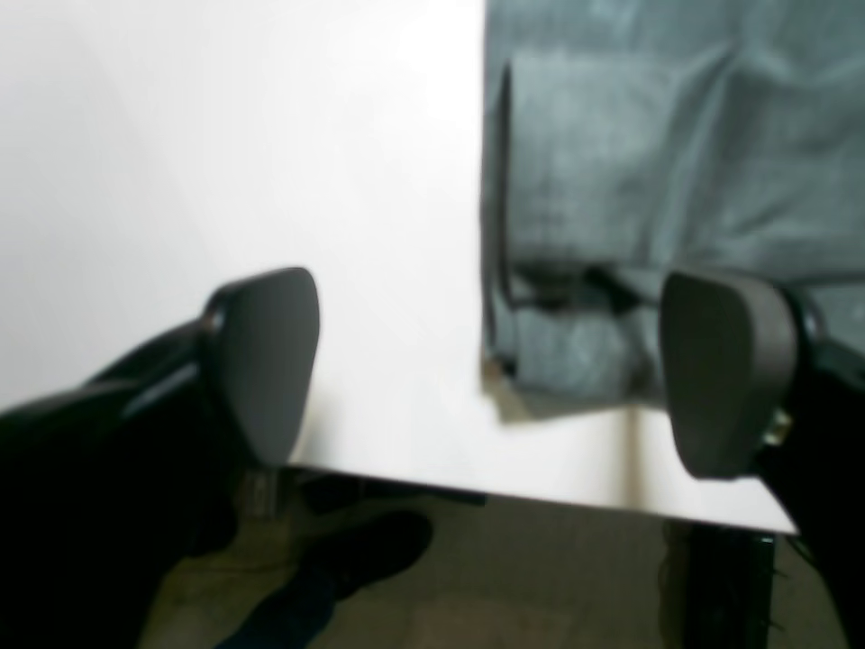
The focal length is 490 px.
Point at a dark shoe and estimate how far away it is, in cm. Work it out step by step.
Location: (366, 553)
Edge pixels: (326, 572), (430, 522)
Size in the image = √((430 - 326)² + (572 - 522)²) = 115 px
Real size ≈ 19.7 cm
Depth = focal length · real size / size in the image = 490 · 19.7 / 115 = 83.9 cm
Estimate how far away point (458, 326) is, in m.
0.150
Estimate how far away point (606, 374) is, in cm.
14.2
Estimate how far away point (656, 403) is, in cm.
14.2
